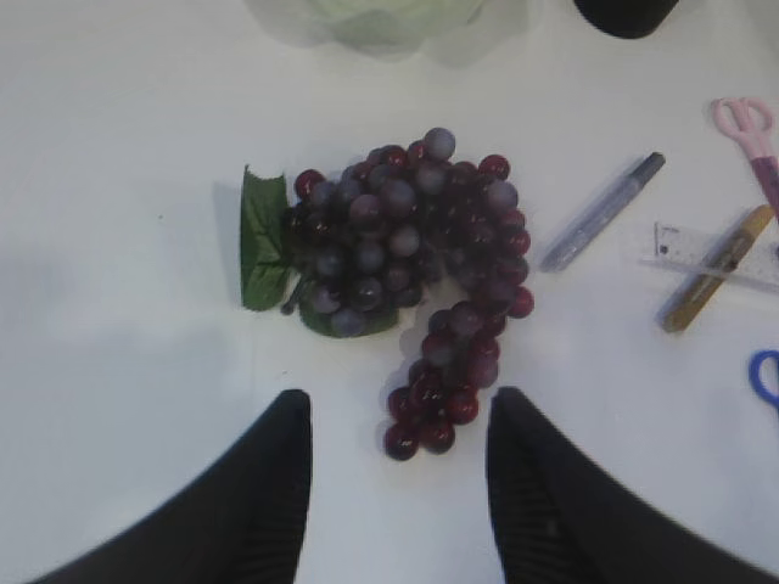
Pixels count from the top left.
### What left-right shift would put the TCP in line with the grape at (414,268), in centimetres? Reply in plain English.
1.0 cm right, more or less.

### What's the camera depth reading for the grape at (414,268), in centimetres? Reply in plain English.
Looks like 32.6 cm.

